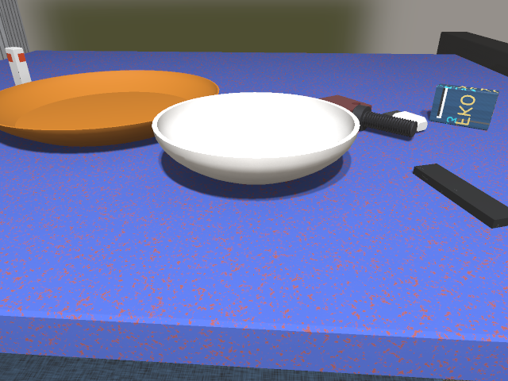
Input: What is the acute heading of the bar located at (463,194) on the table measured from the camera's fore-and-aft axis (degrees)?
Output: 15
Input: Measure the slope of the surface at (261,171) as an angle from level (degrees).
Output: 62
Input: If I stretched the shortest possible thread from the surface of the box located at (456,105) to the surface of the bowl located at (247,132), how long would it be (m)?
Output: 0.144
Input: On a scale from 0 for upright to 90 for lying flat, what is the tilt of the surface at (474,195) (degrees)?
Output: 90
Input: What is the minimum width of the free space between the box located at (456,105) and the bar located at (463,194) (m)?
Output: 0.129
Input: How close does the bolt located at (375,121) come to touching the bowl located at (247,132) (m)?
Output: 0.054
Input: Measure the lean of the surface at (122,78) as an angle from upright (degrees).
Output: 46
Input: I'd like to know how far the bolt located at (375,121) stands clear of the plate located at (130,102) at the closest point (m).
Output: 0.139
